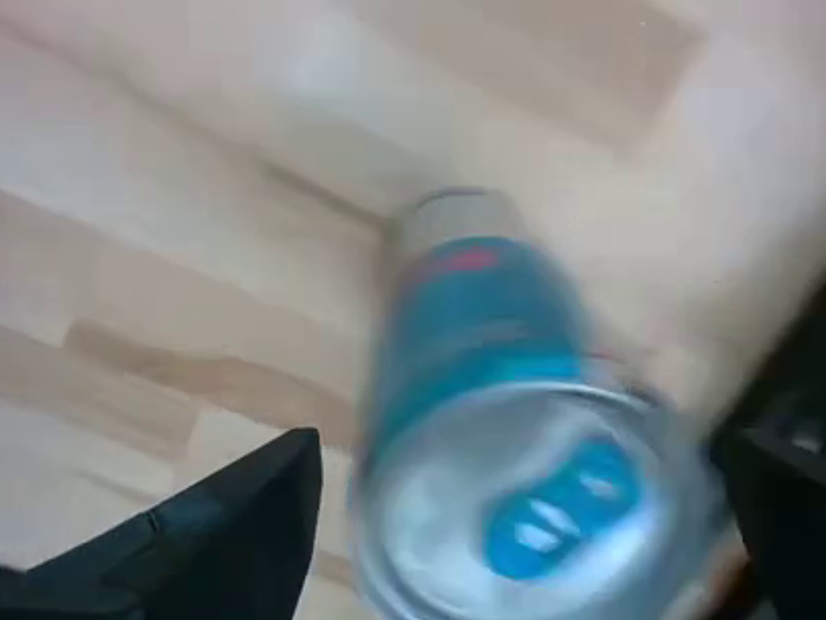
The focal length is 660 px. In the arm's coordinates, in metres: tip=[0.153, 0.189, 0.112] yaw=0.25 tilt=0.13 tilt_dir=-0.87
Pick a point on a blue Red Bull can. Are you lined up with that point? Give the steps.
Blue Red Bull can: at (534, 490)
Where the gripper would land: (540, 461)
Error right in the picture ~ -0.004 m
Error up in the picture ~ 0.006 m (measured parallel to the ground, though from here the point appears below the landing spot)
Picture right, in the arm's axes = (cos(yaw), sin(yaw)) = (cos(0.25), sin(0.25)) = (0.969, 0.247)
Picture up, in the arm's axes = (-sin(yaw), cos(yaw)) = (-0.247, 0.969)
Move = error right * picture right + error up * picture up = -0.004 * (0.969, 0.247) + 0.006 * (-0.247, 0.969) = (-0.005, 0.005) m
New position = tip + move = (0.153, 0.189) + (-0.005, 0.005) = (0.148, 0.194) m
Distance to move = sqrt((-0.005)**2 + 0.005**2) = 0.007 m
Lined up (within 0.02 m)? 0.007 < 0.02, so yes
